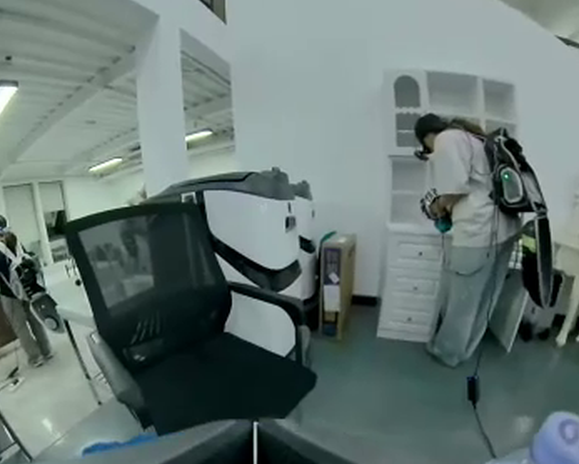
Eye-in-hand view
### Please identify which of the point at (381, 332) and the point at (87, 206) is nearest the camera.
the point at (381, 332)

### Measure the straight-line distance from the point at (461, 356) to the point at (463, 256). A rough figure will do.
around 0.6 m

### Estimate, in the real 3D scene, the distance from the point at (372, 292) to the point at (381, 332). A rough figure will do.
around 0.6 m

### depth of the point at (382, 184)
A rough figure will do.
around 2.0 m

